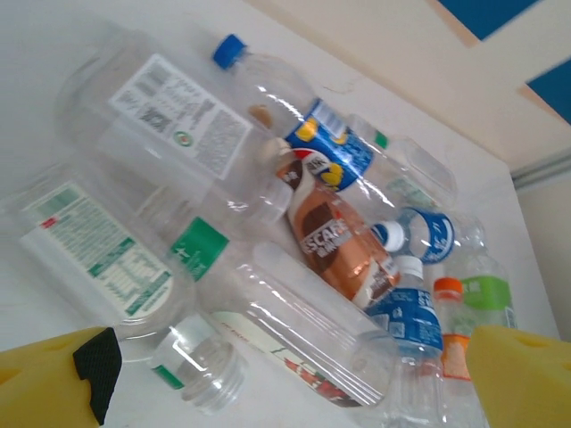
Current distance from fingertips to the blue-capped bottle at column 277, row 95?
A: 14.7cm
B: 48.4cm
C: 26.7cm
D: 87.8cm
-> C
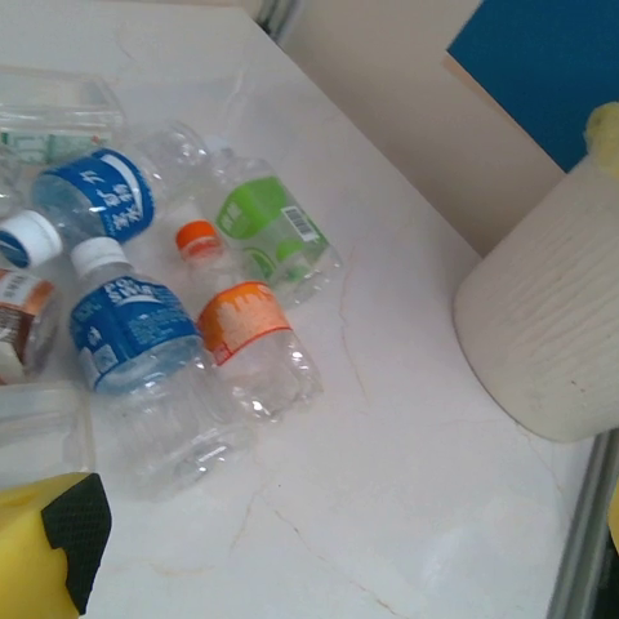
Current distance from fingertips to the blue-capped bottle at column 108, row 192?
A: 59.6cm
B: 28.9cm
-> B
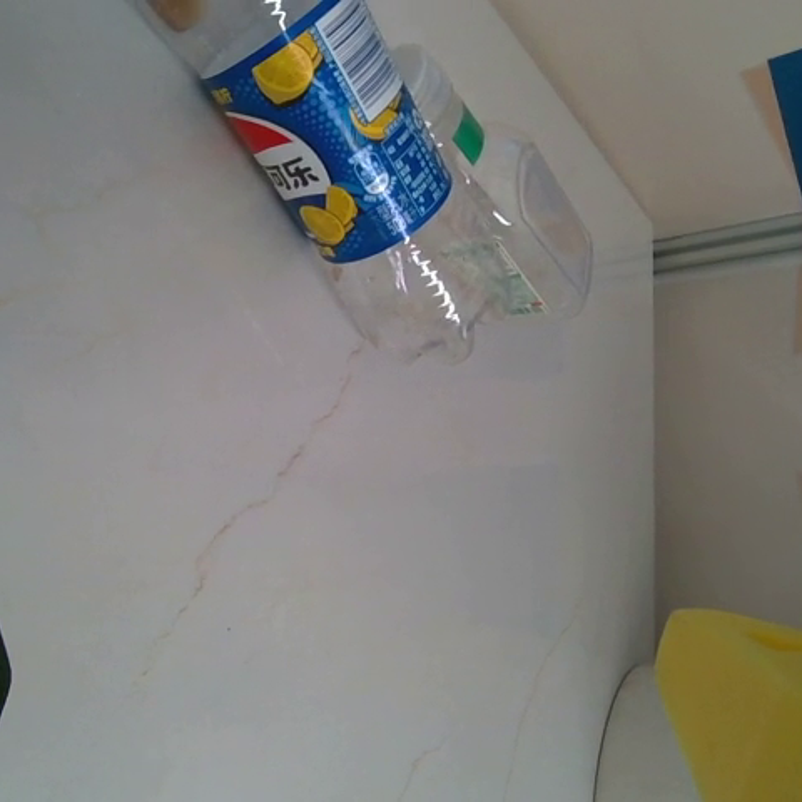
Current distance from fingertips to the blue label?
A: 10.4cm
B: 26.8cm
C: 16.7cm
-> C
